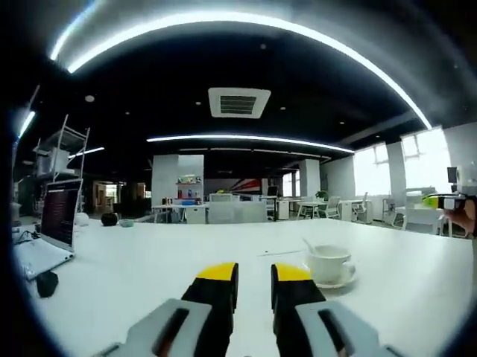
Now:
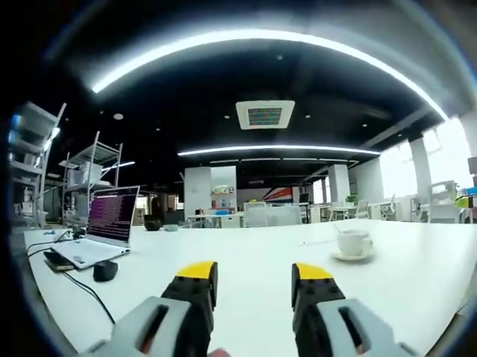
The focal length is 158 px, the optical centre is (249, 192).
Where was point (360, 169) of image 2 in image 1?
[332, 165]
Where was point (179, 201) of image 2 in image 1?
[147, 189]
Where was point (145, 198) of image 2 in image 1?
[115, 186]
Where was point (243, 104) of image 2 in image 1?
[216, 90]
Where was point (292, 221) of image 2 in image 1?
[259, 215]
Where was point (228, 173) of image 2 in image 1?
[196, 162]
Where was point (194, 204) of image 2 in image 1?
[160, 193]
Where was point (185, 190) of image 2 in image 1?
[153, 179]
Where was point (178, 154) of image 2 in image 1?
[147, 140]
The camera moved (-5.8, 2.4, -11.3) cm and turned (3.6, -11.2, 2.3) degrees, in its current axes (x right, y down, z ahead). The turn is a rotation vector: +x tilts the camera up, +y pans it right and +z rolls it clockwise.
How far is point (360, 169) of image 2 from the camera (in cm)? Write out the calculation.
Same point in image 1: (332, 165)
Lens distortion: too large to triangulate
Depth: about 536.6 cm
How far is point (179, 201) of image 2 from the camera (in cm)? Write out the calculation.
Same point in image 1: (147, 189)
Lens distortion: too large to triangulate
Depth: about 531.1 cm
